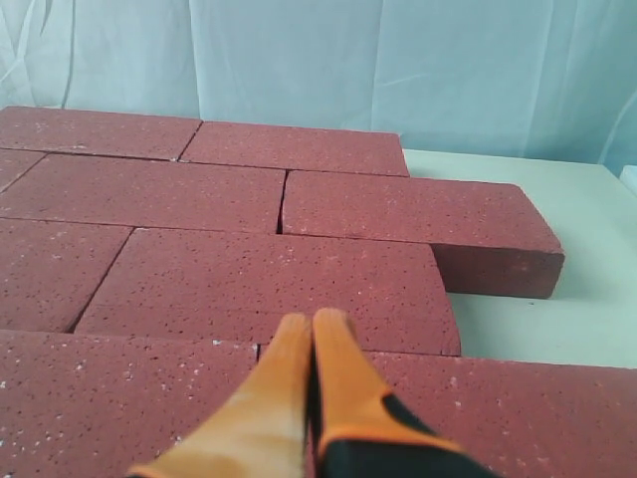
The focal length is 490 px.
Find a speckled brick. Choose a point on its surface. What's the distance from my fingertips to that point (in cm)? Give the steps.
Where the fingertips would meet: at (314, 348), depth ≈ 12.0 cm
Speckled brick: at (222, 286), depth ≈ 33.7 cm
Forward = object depth - fingertip depth = 33.7 - 12.0 = 21.7 cm
Right of the fingertips ≈ -6.4 cm
Down from the fingertips ≈ 1.5 cm
Total distance = sqrt(forward^2 + right^2 + down^2) = sqrt(21.7^2 + (-6.4)^2 + 1.5^2) = 22.7 cm
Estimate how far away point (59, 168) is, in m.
0.47
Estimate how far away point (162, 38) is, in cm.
65.3
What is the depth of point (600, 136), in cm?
65.9
